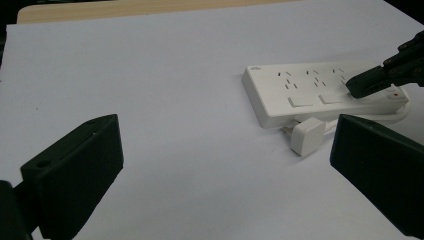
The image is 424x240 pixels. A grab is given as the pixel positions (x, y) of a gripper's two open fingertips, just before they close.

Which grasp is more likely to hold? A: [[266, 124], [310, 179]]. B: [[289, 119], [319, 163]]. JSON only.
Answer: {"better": "B", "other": "slips"}

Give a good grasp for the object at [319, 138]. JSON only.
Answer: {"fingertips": [[290, 124], [318, 158]]}

